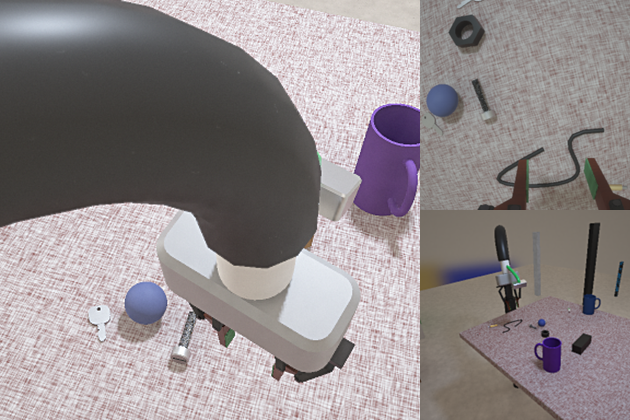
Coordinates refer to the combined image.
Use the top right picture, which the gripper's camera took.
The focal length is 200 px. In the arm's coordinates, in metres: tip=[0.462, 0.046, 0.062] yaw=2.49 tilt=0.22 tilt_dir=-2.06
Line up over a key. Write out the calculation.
Key: at (431, 123)
Where the gripper would land: (549, 125)
Offset right in the image ≈ -0.170 m
Offset up in the image ≈ 0.006 m
Image right, in the arm's axes = (cos(yaw), sin(yaw)) = (cos(2.49), sin(2.49)) = (-0.795, 0.606)
Image up, in the arm's axes = (-sin(yaw), cos(yaw)) = (-0.606, -0.795)
Move = offset right * image right + offset up * image up = -0.170 * (-0.795, 0.606) + 0.006 * (-0.606, -0.795) = (0.132, -0.108) m
New position = tip + move = (0.462, 0.046) + (0.132, -0.108) = (0.594, -0.062) m
Length of the move = sqrt(0.132^2 + (-0.108)^2) = 0.171 m
Lined up before moving (within 0.02 m)? 0.171 >= 0.02, so no
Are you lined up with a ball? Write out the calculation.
Ball: at (442, 100)
Where the gripper would land: (549, 125)
Offset right in the image ≈ -0.127 m
Offset up in the image ≈ 0.041 m
Image right, in the arm's axes = (cos(yaw), sin(yaw)) = (cos(2.49), sin(2.49)) = (-0.795, 0.606)
Image up, in the arm's axes = (-sin(yaw), cos(yaw)) = (-0.606, -0.795)
Move = offset right * image right + offset up * image up = -0.127 * (-0.795, 0.606) + 0.041 * (-0.606, -0.795) = (0.076, -0.110) m
New position = tip + move = (0.462, 0.046) + (0.076, -0.110) = (0.538, -0.064) m
Length of the move = sqrt(0.076^2 + (-0.110)^2) = 0.134 m
Lined up (within 0.02 m)? 0.134 >= 0.02, so no
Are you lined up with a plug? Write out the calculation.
Plug: at (617, 187)
Where the gripper would land: (549, 125)
Offset right in the image ≈ 0.104 m
Offset up in the image ≈ -0.094 m
Image right, in the arm's axes = (cos(yaw), sin(yaw)) = (cos(2.49), sin(2.49)) = (-0.795, 0.606)
Image up, in the arm's axes = (-sin(yaw), cos(yaw)) = (-0.606, -0.795)
Move = offset right * image right + offset up * image up = 0.104 * (-0.795, 0.606) + (-0.094) * (-0.606, -0.795) = (-0.026, 0.138) m
New position = tip + move = (0.462, 0.046) + (-0.026, 0.138) = (0.436, 0.184) m
Length of the move = sqrt((-0.026)^2 + 0.138^2) = 0.140 m
Lined up (within 0.02 m)? 0.140 >= 0.02, so no
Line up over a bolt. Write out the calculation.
Bolt: at (480, 95)
Where the gripper would land: (549, 125)
Offset right in the image ≈ -0.087 m
Offset up in the image ≈ 0.043 m
Image right, in the arm's axes = (cos(yaw), sin(yaw)) = (cos(2.49), sin(2.49)) = (-0.795, 0.606)
Image up, in the arm's axes = (-sin(yaw), cos(yaw)) = (-0.606, -0.795)
Move = offset right * image right + offset up * image up = -0.087 * (-0.795, 0.606) + 0.043 * (-0.606, -0.795) = (0.043, -0.087) m
New position = tip + move = (0.462, 0.046) + (0.043, -0.087) = (0.505, -0.041) m
Length of the move = sqrt(0.043^2 + (-0.087)^2) = 0.097 m
Lined up before moving (within 0.02 m)? 0.097 >= 0.02, so no
